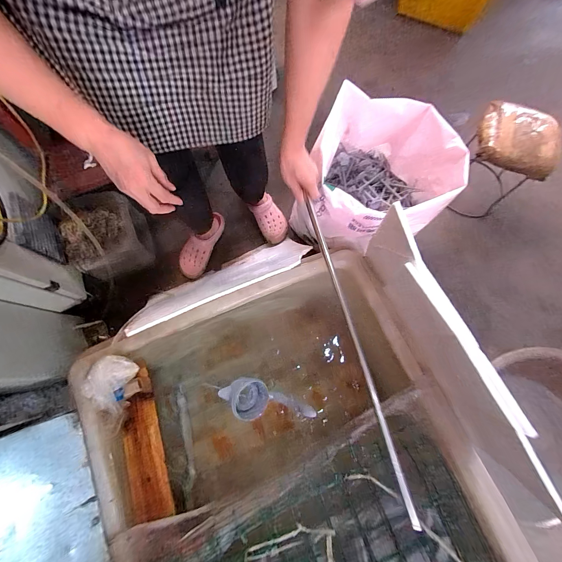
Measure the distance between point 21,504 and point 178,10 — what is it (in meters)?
0.941

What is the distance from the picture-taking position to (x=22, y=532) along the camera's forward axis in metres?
0.541

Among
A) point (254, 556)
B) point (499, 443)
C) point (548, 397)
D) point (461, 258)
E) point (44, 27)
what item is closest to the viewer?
point (44, 27)

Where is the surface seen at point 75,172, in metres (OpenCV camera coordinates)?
(-0.606, -0.320, 0.821)

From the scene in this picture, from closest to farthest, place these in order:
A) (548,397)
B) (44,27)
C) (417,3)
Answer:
(44,27)
(548,397)
(417,3)

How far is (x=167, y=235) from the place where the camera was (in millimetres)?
1070

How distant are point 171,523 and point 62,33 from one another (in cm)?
90.9

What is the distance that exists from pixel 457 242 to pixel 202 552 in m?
1.295

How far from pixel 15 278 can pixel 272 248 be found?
2.287 ft

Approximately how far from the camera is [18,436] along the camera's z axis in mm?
590

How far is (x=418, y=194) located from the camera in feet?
2.621

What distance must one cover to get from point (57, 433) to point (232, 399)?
0.392 m

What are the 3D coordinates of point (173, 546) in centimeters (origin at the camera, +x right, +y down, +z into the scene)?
(-22.5, 55.2, 57.7)

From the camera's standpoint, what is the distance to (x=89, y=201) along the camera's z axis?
837mm

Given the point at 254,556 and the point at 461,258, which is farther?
the point at 461,258

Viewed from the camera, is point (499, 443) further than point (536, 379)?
No

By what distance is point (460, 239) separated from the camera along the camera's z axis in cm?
116.6

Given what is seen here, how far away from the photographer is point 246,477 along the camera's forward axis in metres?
0.749

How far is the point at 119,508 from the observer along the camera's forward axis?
61.9 cm

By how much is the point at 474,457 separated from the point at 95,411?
0.884m

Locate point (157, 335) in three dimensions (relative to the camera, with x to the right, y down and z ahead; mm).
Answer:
(-319, 142, 716)

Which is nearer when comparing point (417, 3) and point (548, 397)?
point (548, 397)

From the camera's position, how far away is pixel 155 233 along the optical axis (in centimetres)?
104.5
